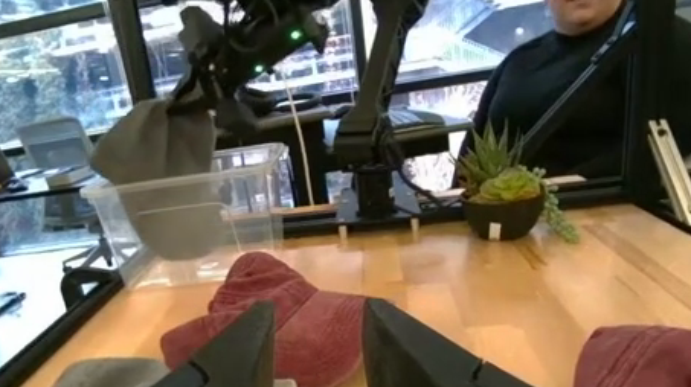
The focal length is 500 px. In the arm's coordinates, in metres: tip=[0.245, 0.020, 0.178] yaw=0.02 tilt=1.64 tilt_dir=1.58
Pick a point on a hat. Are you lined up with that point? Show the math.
Hat: pixel (319, 314)
Going straight down, the gripper lands: below the image
Gap right in the image ≈ 0.007 m
Gap up in the image ≈ 0.300 m
Image right, in the arm's axes = (cos(yaw), sin(yaw)) = (cos(0.02), sin(0.02)) = (1.000, 0.020)
Image up, in the arm's axes = (-sin(yaw), cos(yaw)) = (-0.020, 1.000)
Move = gap right · image right + gap up · image up = 0.007 · (1.000, 0.020) + 0.300 · (-0.020, 1.000) = (0.001, 0.300) m
Goal = tip + move = (0.245, 0.020) + (0.001, 0.300) = (0.246, 0.320) m
Distance to move = √(0.001² + 0.300²) = 0.300 m
Lined up (within 0.02 m)? 0.300 ≥ 0.02, so no
